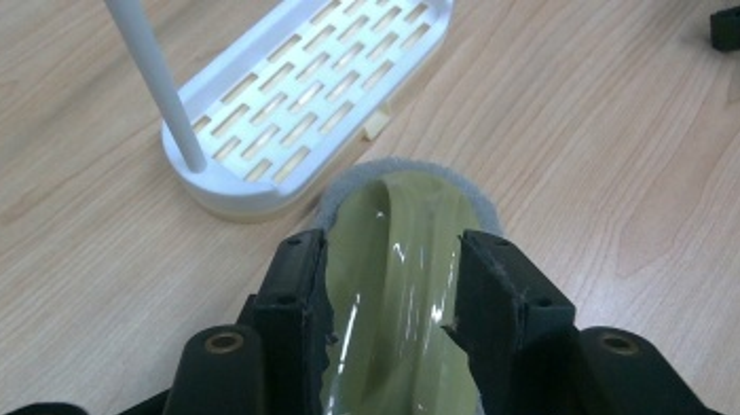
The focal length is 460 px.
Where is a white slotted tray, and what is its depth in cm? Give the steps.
Position in the image: (290, 89)
Edges: (251, 27), (356, 132)
Apparent size = sqrt((356 - 251)**2 + (132 - 27)**2) = 148 px
Real size ~ 6.9 cm
Distance from the camera = focal length * real size / apparent size = 460 * 6.9 / 148 = 21.4 cm
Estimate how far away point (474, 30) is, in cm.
24.9
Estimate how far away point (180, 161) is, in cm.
18.2
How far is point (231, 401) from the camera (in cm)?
6.0
